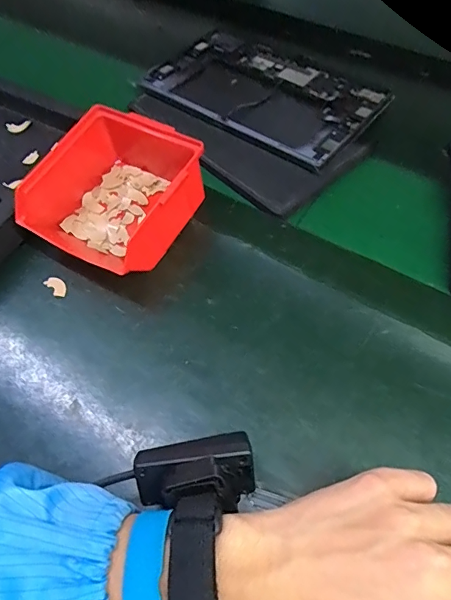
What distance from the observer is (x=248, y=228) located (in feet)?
1.364

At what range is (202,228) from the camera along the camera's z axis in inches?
16.43

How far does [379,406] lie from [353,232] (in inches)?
6.56

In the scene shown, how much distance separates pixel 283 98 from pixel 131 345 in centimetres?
33.3

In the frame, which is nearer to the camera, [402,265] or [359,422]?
[359,422]

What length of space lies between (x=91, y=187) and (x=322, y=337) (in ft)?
0.884

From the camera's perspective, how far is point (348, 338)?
0.356m

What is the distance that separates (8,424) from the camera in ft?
1.118

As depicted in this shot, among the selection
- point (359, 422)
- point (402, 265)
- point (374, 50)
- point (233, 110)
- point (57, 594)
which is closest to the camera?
point (57, 594)

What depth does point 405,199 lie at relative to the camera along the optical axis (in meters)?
0.432

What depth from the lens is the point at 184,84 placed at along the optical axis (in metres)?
0.523

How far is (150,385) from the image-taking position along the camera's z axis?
1.142 feet

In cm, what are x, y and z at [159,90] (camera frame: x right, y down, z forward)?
(-7.6, -23.9, 51.0)

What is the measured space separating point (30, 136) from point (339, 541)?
46.9cm

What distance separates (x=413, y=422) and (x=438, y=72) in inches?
17.66

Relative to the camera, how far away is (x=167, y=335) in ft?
1.213

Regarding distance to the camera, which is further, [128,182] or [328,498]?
[128,182]

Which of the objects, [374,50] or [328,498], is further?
[374,50]

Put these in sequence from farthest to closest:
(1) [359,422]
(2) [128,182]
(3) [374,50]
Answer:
(3) [374,50] > (2) [128,182] > (1) [359,422]

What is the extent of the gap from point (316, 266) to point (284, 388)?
0.115m

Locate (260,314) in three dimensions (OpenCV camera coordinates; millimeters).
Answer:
(29, 12, 372)

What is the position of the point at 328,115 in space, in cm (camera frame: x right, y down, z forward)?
(11.2, -20.1, 48.7)

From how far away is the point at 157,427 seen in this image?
0.332 metres
